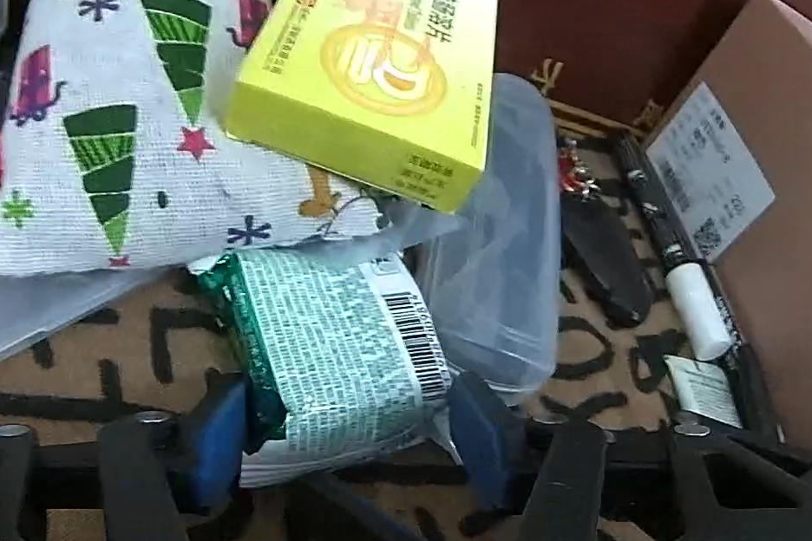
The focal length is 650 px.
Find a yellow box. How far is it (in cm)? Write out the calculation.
Position in the image: (377, 56)
Edges: (274, 10), (493, 89)
Span in pixels = sqrt((493 - 274)**2 + (89 - 10)**2) = 233 px
True span ~ 6.6 cm
Distance = focal length * true span / span in pixels = 650 * 6.6 / 233 = 18.4 cm
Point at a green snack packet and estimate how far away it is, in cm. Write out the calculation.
Position in the image: (343, 342)
Edges: (309, 248), (352, 464)
Span in pixels = sqrt((352 - 309)**2 + (464 - 248)**2) = 220 px
True span ~ 5.9 cm
Distance = focal length * true span / span in pixels = 650 * 5.9 / 220 = 17.4 cm
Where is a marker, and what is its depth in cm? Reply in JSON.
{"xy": [685, 273], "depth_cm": 26.0}
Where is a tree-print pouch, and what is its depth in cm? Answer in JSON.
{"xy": [134, 117], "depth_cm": 15.7}
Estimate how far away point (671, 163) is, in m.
0.31
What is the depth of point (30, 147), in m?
0.15
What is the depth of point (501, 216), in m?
0.21
